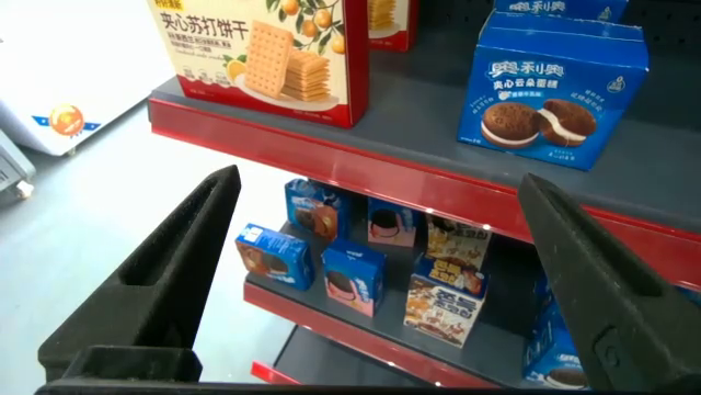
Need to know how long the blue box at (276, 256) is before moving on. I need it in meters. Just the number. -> 0.15
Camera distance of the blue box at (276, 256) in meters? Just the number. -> 0.64
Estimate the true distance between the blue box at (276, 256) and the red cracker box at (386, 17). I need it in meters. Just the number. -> 0.42
